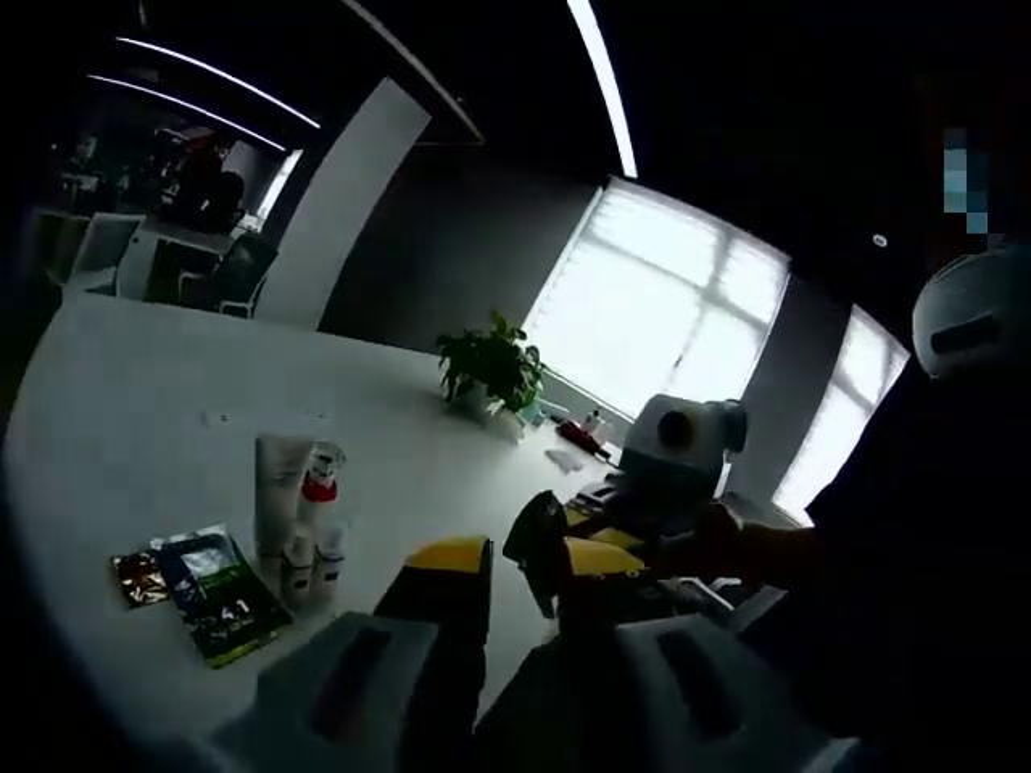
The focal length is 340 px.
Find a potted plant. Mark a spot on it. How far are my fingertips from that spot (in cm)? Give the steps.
Where the fingertips would meet: pixel (515, 517), depth ≈ 12.4 cm
Potted plant: pixel (488, 364), depth ≈ 111.6 cm
Ahead = object depth − fingertip depth = 111.6 − 12.4 = 99.2 cm
Right of the fingertips ≈ -10.6 cm
Down from the fingertips ≈ -12.2 cm
Total distance = √(ahead² + right² + down²) = √(99.2² + (-10.6)² + (-12.2)²) = 100.5 cm
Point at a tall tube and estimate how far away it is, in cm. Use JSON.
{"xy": [277, 483], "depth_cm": 24.3}
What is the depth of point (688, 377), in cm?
230.2
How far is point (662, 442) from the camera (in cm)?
21.6
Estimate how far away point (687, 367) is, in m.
2.308
